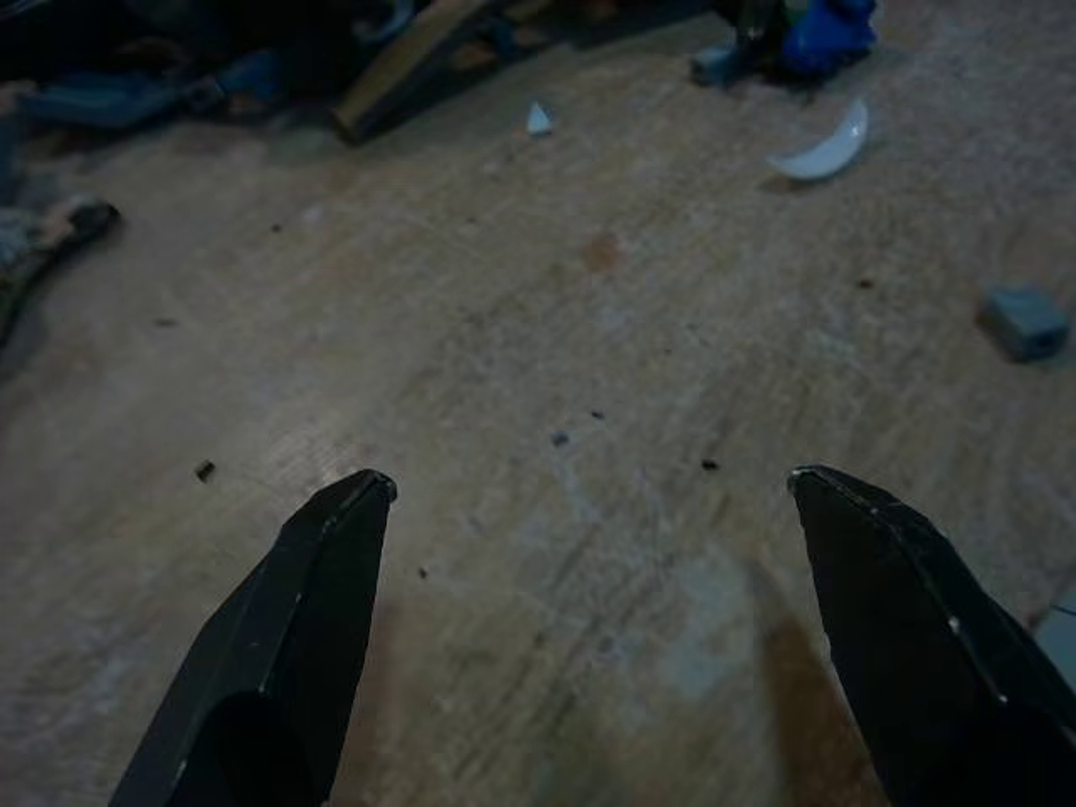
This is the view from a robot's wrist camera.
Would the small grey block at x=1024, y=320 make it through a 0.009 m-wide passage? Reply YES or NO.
NO.

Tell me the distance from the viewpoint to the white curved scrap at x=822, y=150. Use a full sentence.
Seen from the camera, the white curved scrap at x=822, y=150 lies at a depth of 19.9 cm.

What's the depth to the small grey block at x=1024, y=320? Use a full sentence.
Relative to the camera, the small grey block at x=1024, y=320 sits at a depth of 14.7 cm.

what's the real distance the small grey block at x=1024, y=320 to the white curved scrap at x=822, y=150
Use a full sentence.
In the real scene, the small grey block at x=1024, y=320 and the white curved scrap at x=822, y=150 are separated by 8.1 cm, point to point.

